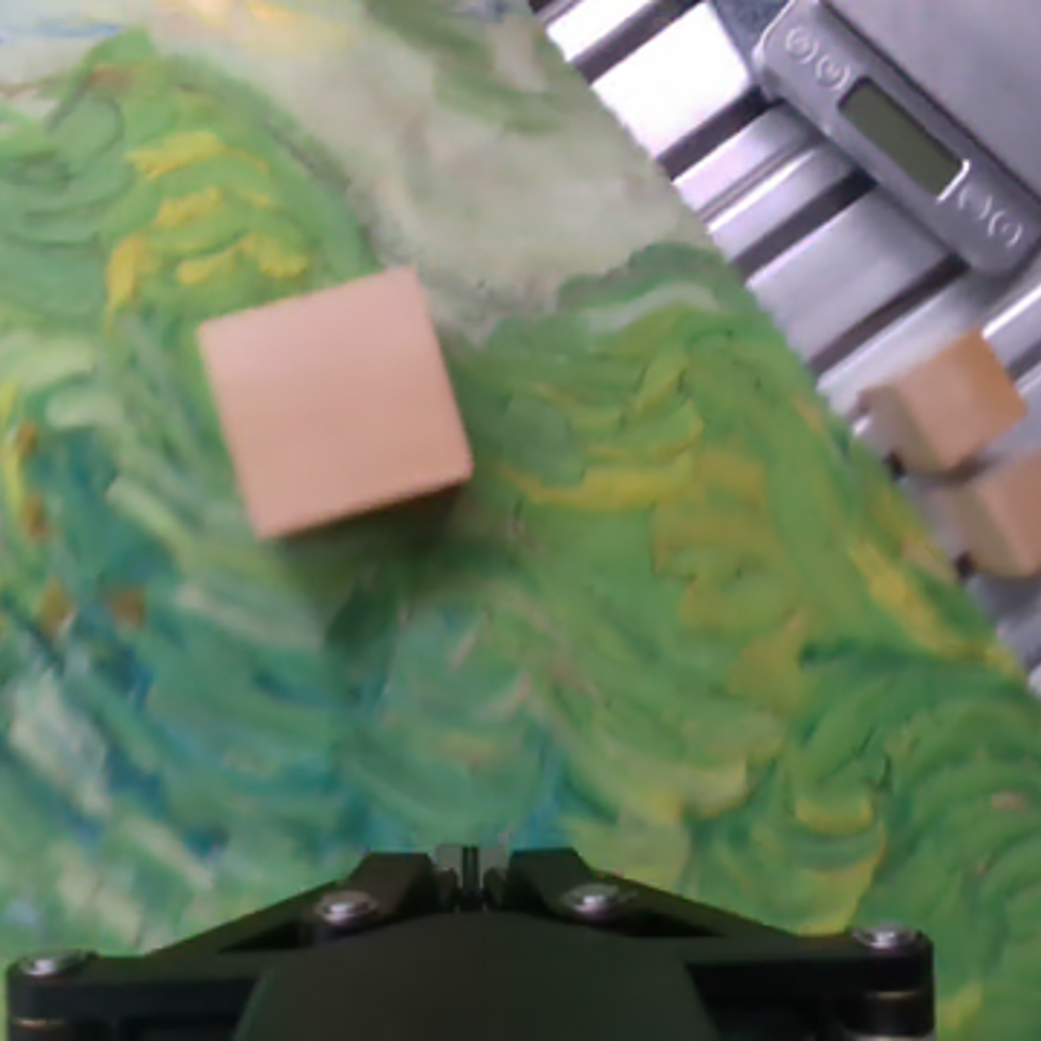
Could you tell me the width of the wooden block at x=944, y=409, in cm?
4.2 cm

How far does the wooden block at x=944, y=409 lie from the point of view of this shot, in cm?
38.8 cm

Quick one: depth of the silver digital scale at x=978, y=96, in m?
0.398 m

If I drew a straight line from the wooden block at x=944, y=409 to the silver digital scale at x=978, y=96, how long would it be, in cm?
9.7 cm

